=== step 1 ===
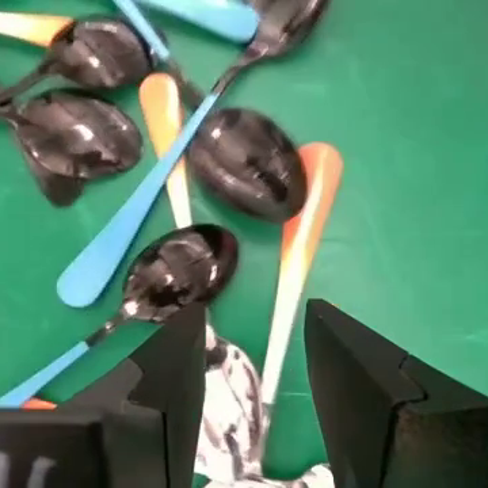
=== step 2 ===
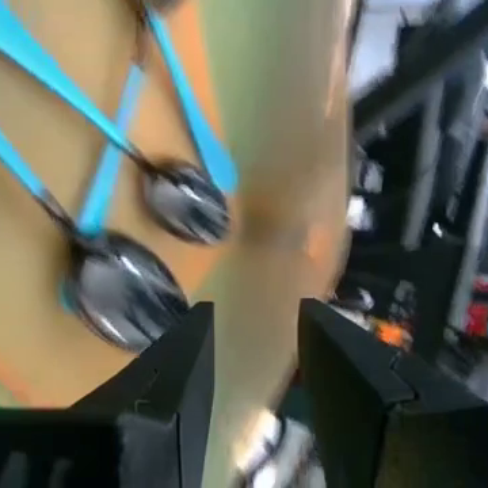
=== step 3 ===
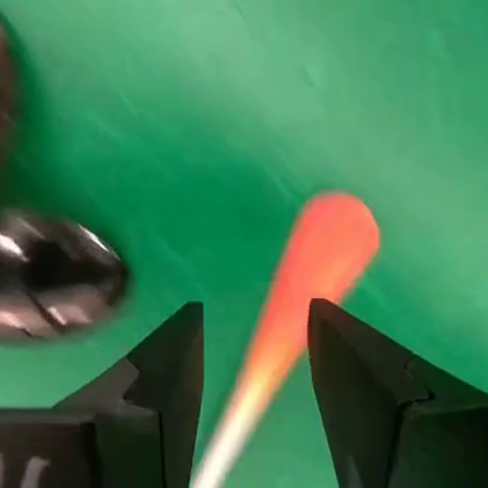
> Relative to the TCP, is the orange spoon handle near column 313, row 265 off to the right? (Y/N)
Y
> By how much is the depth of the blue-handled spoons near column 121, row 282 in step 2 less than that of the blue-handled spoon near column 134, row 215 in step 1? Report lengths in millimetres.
32 mm
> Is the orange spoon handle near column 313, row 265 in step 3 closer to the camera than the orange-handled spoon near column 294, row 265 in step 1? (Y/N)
Y
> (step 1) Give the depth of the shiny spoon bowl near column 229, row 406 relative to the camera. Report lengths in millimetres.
about 165 mm
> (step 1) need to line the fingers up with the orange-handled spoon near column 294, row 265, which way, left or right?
right
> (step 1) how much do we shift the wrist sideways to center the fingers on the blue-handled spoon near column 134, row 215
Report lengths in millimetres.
left by 44 mm
